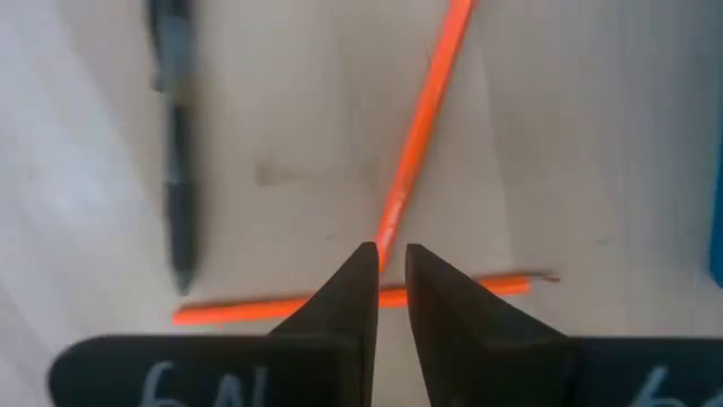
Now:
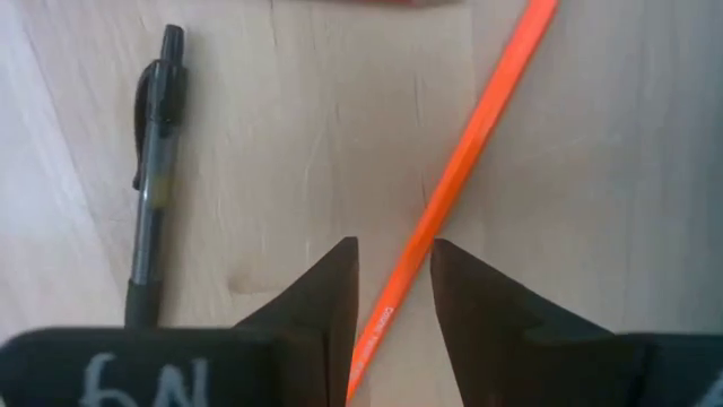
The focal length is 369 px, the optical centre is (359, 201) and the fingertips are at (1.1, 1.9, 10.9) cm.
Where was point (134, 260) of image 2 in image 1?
[166, 158]
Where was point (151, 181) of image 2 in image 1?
[172, 83]
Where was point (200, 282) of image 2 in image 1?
[229, 177]
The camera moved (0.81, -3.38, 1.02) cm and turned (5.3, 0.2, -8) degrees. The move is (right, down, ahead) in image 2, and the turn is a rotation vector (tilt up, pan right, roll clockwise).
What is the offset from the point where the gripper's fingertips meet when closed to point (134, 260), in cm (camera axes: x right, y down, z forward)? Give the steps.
Same point in image 1: (166, 158)
Lens distortion: small
Corrected for the turn = (166, 158) rotated by (-5.3, -0.2, 8) degrees = (172, 166)
Parallax in y = 166 - 260 = -94 px
Pixels from centre = 166 - 201 = -35 px
Depth = (focal length × move down - pixels from centre × move ahead) / parallax = (369 × (-3.38) - (-35) × 1.02) / (-94) = (-1247.22 - (-35.7)) / (-94) = -1211.52 / (-94) = 12.9 cm
Right of the camera = (x - centre x) × depth / focal length = (134 - 359) × 12.9 / 369 = -7.9 cm
Down from the camera = (y - centre y) × depth / focal length = (260 - 201) × 12.9 / 369 = 2.1 cm
Offset = (right, down, depth) - fingertips = (-7.9, 2.1, 12.9) - (1.1, 1.9, 10.9) = (-9.0, 0.2, 2.0) cm
Between the fingers? no
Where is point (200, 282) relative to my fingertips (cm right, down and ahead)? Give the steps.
Same point in image 1: (229, 177)
Lens distortion: small
Corrected for the turn = (229, 177) rotated by (-5.3, -0.2, 8) degrees = (230, 193)
Parallax in y = 193 - 282 = -89 px
Pixels from centre = 193 - 201 = -8 px
Depth = (focal length × move down - pixels from centre × move ahead) / parallax = (369 × (-3.38) - (-8) × 1.02) / (-89) = (-1247.22 - (-8.16)) / (-89) = -1239.06 / (-89) = 13.9 cm
Right of the camera = (x - centre x) × depth / focal length = (200 - 359) × 13.9 / 369 = -6.0 cm
Down from the camera = (y - centre y) × depth / focal length = (282 - 201) × 13.9 / 369 = 3.1 cm
Offset = (right, down, depth) - fingertips = (-6.0, 3.1, 13.9) - (1.1, 1.9, 10.9) = (-7.1, 1.2, 3.0) cm
Between the fingers? no
